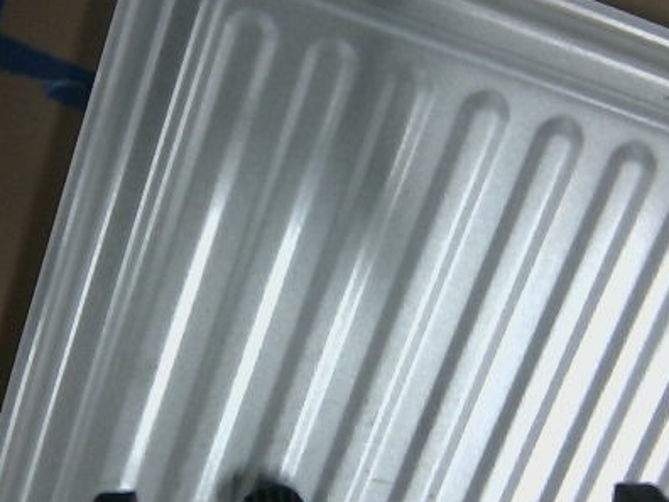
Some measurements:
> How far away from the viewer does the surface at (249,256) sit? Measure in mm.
198 mm
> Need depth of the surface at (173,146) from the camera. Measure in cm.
19.0 cm
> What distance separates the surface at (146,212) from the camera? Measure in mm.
193 mm
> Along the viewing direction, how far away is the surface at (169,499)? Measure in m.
0.213 m
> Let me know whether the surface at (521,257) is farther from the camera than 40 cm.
No
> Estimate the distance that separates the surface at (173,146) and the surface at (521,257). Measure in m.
0.093 m
